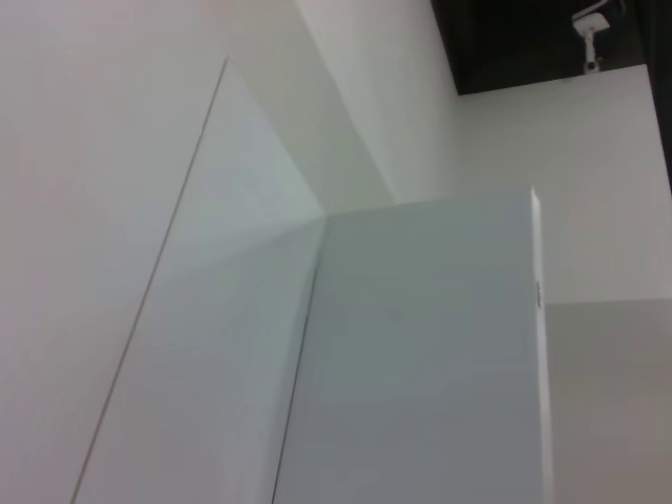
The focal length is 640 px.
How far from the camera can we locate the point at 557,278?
6.902 ft

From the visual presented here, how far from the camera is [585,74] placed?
8.354 ft

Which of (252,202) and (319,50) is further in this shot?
(319,50)

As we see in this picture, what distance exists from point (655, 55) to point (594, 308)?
47.66 inches

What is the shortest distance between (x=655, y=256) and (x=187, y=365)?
1691 mm

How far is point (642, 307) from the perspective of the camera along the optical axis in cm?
194.2

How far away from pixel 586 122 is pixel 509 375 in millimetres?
1761

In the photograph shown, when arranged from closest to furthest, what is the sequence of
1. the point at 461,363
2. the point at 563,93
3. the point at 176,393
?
1. the point at 176,393
2. the point at 461,363
3. the point at 563,93

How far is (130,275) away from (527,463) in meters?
0.564

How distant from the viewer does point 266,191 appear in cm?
104.5

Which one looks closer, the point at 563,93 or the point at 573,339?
the point at 573,339

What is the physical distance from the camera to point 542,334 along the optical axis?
964mm

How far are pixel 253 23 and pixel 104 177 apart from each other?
0.513m

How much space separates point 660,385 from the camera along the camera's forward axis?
1.799 m

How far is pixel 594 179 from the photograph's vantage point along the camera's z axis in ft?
7.389

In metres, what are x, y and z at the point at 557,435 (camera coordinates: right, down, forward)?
(0.652, 0.517, 1.848)

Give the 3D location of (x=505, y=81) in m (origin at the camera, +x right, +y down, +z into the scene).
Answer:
(0.725, -0.716, 2.650)

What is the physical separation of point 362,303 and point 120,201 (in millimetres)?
496

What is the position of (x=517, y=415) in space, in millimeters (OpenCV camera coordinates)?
(261, 223, 894)

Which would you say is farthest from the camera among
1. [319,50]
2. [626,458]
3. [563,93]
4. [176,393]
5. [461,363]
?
[563,93]

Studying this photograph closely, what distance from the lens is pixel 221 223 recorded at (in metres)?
0.914

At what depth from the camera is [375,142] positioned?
165.0cm

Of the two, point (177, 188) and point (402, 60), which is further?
point (402, 60)
